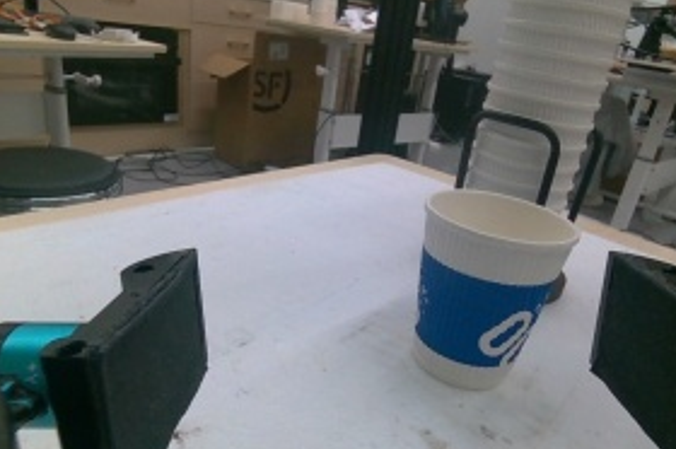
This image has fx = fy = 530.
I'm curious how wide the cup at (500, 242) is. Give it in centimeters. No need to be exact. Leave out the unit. 6
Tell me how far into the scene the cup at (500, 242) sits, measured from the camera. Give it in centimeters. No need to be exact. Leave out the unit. 24
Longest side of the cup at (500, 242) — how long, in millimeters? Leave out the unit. 110
